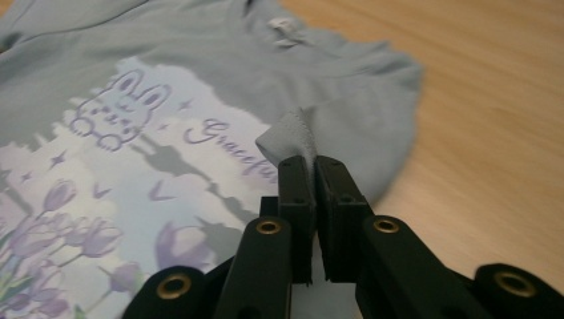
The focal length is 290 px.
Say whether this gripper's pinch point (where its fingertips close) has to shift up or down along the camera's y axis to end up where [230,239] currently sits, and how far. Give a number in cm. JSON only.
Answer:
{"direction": "down", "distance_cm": 4.4}

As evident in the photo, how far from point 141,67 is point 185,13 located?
0.080m

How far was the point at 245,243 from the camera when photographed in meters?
0.065

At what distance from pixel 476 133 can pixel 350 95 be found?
0.101 meters

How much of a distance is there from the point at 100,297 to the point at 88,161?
0.314 feet

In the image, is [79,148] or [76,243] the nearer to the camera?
[76,243]

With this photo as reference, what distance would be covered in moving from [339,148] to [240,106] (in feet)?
0.284

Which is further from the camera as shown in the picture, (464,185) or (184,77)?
(184,77)

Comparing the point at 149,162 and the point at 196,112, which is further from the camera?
the point at 196,112

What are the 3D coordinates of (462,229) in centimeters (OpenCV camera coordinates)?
(11.7, 4.5, 18.6)

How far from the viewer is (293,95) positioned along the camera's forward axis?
9.28 inches

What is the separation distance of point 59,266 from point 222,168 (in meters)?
0.114

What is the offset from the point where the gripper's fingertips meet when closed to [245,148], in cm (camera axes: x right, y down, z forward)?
(-3.5, -1.5, 10.0)

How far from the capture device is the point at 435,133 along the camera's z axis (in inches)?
8.69

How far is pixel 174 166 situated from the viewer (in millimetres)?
205

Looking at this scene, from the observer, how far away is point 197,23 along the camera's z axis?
283 mm

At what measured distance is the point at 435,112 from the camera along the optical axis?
0.756 ft

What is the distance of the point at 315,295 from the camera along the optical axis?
161mm

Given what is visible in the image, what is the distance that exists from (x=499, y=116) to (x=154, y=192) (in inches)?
10.54

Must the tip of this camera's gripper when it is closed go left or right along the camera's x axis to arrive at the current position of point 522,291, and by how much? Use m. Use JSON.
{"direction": "right", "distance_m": 0.036}

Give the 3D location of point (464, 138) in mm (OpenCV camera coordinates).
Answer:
(140, -15, 219)

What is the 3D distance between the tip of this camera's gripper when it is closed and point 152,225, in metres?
0.122

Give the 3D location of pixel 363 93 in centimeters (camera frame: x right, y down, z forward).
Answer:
(6.7, -5.3, 23.4)

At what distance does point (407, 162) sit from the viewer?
209 mm

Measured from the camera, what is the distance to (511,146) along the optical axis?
215mm

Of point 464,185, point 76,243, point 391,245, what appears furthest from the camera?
point 464,185

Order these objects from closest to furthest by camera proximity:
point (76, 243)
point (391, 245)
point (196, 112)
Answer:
point (391, 245), point (76, 243), point (196, 112)
